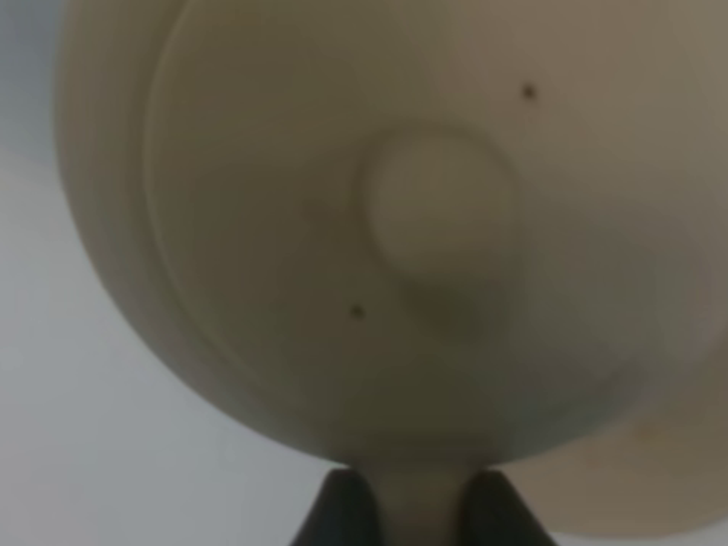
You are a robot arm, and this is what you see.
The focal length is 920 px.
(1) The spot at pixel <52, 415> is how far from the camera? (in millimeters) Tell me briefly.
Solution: Looking through the camera, the spot at pixel <52, 415> is about 330 mm away.
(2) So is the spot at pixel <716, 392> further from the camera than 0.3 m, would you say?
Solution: no
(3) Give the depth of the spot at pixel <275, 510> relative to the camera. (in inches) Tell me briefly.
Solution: From the lens, the spot at pixel <275, 510> is about 12.7 in away.
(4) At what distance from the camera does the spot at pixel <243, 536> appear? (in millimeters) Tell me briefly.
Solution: In this image, the depth of the spot at pixel <243, 536> is roughly 334 mm.
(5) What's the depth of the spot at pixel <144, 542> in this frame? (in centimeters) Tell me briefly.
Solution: The spot at pixel <144, 542> lies at roughly 35.6 cm from the camera.
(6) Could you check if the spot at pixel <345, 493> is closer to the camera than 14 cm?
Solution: yes
